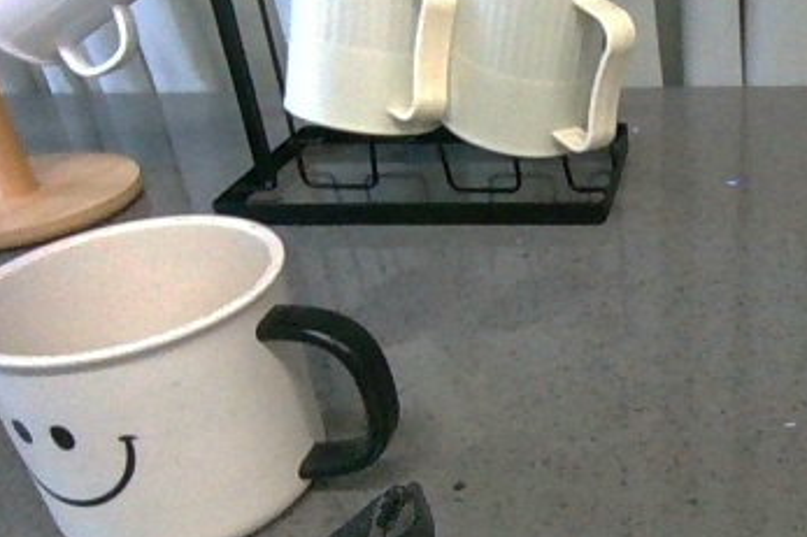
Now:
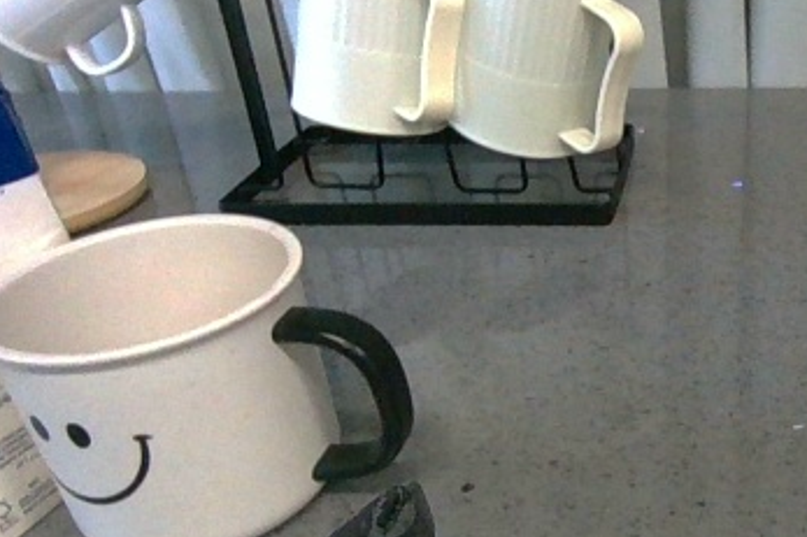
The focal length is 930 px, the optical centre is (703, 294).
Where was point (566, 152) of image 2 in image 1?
[559, 151]
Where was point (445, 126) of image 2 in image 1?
[438, 126]
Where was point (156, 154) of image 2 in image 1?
[151, 155]
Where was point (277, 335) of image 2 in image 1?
[262, 334]
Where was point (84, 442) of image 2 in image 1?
[68, 445]
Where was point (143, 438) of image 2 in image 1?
[128, 439]
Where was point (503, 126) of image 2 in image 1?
[496, 125]
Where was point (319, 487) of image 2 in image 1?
[306, 485]
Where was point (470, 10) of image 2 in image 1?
[462, 9]
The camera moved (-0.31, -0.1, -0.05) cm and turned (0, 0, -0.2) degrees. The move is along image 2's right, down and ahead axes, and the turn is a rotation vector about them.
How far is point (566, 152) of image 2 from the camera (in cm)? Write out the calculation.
In image 1: (559, 151)
Lens distortion: small
Corrected for the turn = (559, 151) rotated by (0, 0, 0.2) degrees = (560, 150)
Shift in x = 560 − 566 = -6 px, too small to triangulate
Depth ≈ 49.1 cm
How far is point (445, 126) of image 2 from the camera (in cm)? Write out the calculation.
In image 1: (438, 126)
Lens distortion: small
Corrected for the turn = (438, 126) rotated by (0, 0, 0.2) degrees = (439, 125)
Shift in x = 439 − 445 = -6 px, too small to triangulate
Depth ≈ 49.1 cm
